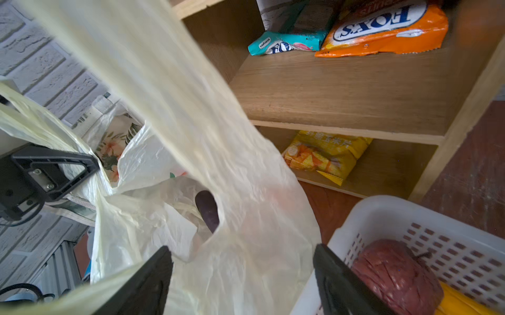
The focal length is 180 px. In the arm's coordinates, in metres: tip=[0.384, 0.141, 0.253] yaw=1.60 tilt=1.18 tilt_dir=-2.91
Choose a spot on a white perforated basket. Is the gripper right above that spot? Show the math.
White perforated basket: at (409, 226)
Spot straight below the gripper: (280, 271)
Error right in the image ~ 0.126 m
Error up in the image ~ 0.040 m
Image right, in the arm's axes = (cos(yaw), sin(yaw)) = (cos(1.60), sin(1.60)) = (-0.029, 1.000)
Image up, in the arm's axes = (-sin(yaw), cos(yaw)) = (-1.000, -0.029)
Move = error right * image right + error up * image up = 0.126 * (-0.029, 1.000) + 0.040 * (-1.000, -0.029) = (-0.044, 0.125) m
New position = tip + move = (0.384, 0.141) + (-0.044, 0.125) = (0.340, 0.266) m
Length of the move = sqrt((-0.044)**2 + 0.125**2) = 0.133 m
Lined up (within 0.02 m)? 0.133 >= 0.02, so no
